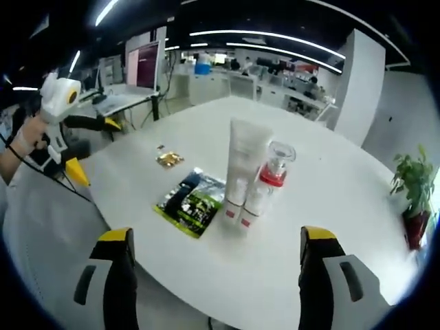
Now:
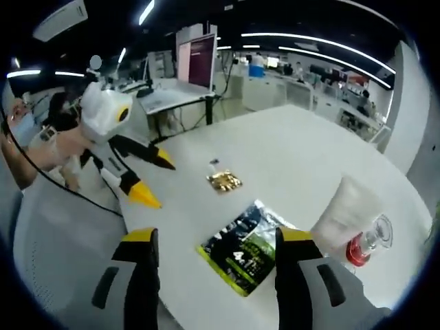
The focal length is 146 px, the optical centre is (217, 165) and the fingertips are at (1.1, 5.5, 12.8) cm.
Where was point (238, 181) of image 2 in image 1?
[180, 158]
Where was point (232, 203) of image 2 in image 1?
[176, 173]
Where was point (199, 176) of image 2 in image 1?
[147, 158]
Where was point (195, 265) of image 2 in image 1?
[153, 220]
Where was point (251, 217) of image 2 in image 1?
[193, 180]
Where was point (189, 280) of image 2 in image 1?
[151, 233]
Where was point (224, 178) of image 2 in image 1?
[169, 157]
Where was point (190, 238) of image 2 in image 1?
[145, 200]
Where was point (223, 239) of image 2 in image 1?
[172, 198]
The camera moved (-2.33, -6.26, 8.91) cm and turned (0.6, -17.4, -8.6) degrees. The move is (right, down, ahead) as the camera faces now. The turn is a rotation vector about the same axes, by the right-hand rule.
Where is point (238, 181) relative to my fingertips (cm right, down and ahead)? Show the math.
In image 1: (180, 158)
Lens distortion: too large to triangulate
Depth ≈ 34.2 cm
Right of the camera = (x - centre x) · depth / focal length = (238 - 217) · 34.2 / 146 = 4.9 cm
Down from the camera = (y - centre y) · depth / focal length = (181 - 165) · 34.2 / 146 = 3.7 cm
Offset = (right, down, depth) - fingertips = (4.9, 3.7, 34.2) - (1.1, 5.5, 12.8) = (3.8, -1.8, 21.4) cm
Between the fingers? no
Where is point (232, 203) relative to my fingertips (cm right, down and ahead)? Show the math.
In image 1: (176, 173)
Lens distortion: small
Without the rotation = (176, 173) rotated by (-0.6, 17.4, 8.6) degrees = (220, 171)
Disparity in y = 171 - 203 = -32 px
Pixels from centre = 171 - 165 = 6 px
Depth = (focal length · move down - pixels from centre · move ahead) / disparity = (146 · (-6.26) - 6 · 8.91) / (-32) = (-913.96 - 53.46) / (-32) = -967.42 / (-32) = 30.2 cm
Right of the camera ≈ 3.0 cm
Down from the camera ≈ 8.1 cm
Offset = (right, down, depth) - fingertips = (3.0, 8.1, 30.2) - (1.1, 5.5, 12.8) = (1.9, 2.6, 17.4) cm
Between the fingers? no
